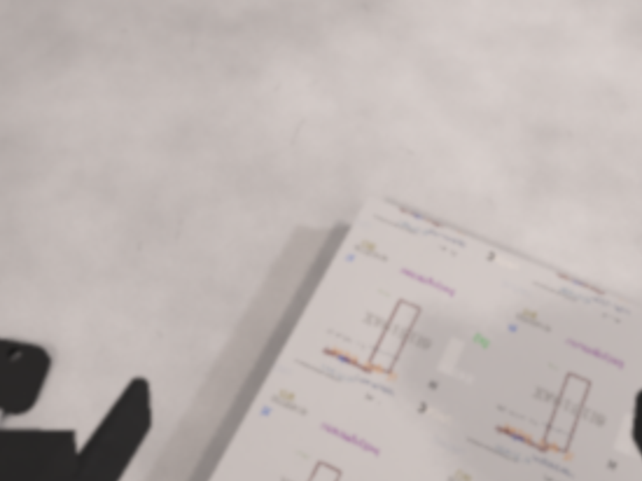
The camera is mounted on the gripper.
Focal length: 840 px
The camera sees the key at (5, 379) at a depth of 25.4cm.
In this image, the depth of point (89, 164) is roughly 29.5cm.
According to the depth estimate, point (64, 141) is 30.0cm from the camera.
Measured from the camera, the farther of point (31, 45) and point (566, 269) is point (31, 45).
